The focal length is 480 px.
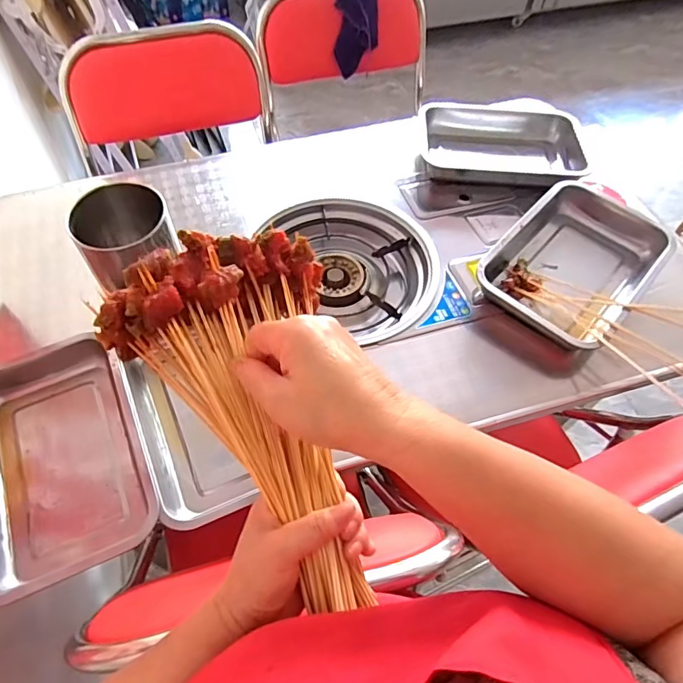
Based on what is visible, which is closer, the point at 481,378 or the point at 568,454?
the point at 481,378

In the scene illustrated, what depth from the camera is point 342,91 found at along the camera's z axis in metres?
2.37

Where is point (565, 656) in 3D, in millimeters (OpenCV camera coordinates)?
(105, 149, 221)

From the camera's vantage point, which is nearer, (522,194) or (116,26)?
(522,194)

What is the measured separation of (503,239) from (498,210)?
160 mm

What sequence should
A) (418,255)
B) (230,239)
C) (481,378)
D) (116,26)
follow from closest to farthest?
(230,239)
(481,378)
(418,255)
(116,26)

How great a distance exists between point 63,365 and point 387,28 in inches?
41.32

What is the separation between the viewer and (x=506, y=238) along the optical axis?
796 millimetres

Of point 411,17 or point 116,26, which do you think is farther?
point 116,26

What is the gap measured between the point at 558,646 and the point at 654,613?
6.6cm

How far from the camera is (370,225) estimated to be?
91.6 cm

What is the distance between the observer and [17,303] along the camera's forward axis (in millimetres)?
779

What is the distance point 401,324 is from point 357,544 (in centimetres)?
49.4

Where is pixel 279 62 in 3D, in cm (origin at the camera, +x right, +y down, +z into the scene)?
(-14.8, -65.2, 115.9)

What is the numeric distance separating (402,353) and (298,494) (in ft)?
1.39

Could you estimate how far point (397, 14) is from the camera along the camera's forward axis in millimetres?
1174

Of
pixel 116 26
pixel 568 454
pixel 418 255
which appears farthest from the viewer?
pixel 116 26

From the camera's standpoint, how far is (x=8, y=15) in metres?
1.22

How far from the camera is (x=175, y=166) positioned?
951 mm

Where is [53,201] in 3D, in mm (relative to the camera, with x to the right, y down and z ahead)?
(-532, -256, 865)

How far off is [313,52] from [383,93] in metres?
1.38

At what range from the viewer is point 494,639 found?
0.692 feet

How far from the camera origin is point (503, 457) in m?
0.28
